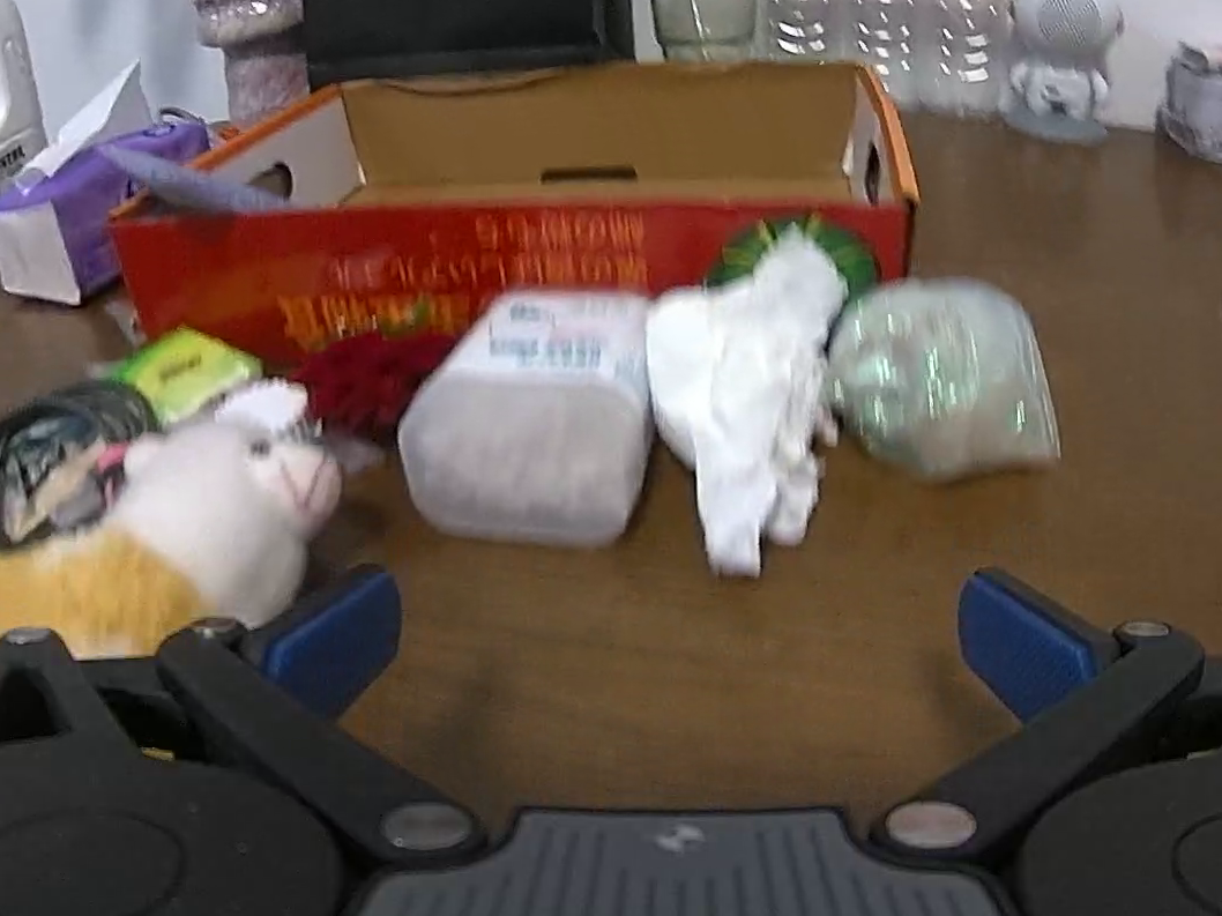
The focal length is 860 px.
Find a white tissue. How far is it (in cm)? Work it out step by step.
Pixel: (739, 354)
Opposite edges: (650, 392), (826, 408)
Apparent size = √((826 − 650)² + (408 − 392)²) = 177 px
Physical size ≈ 5.3 cm
Depth = focal length × physical size ÷ apparent size = 860 × 5.3 ÷ 177 = 25.8 cm
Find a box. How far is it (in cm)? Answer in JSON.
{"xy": [593, 140], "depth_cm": 49.1}
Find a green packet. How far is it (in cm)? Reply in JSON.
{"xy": [188, 369], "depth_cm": 29.7}
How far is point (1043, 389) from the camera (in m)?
0.24
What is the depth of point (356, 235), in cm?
28.9
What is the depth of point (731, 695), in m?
0.20
